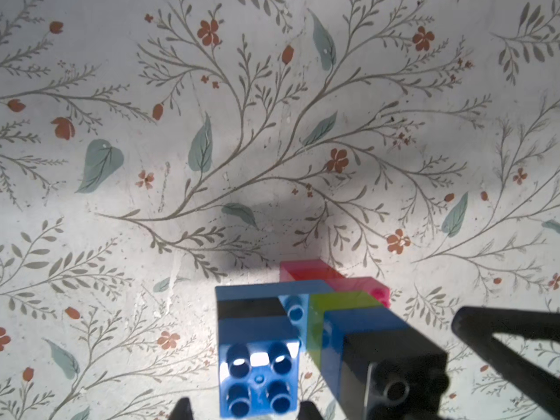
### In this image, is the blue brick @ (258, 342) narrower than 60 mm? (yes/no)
yes

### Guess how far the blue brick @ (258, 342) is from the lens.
0.112 m

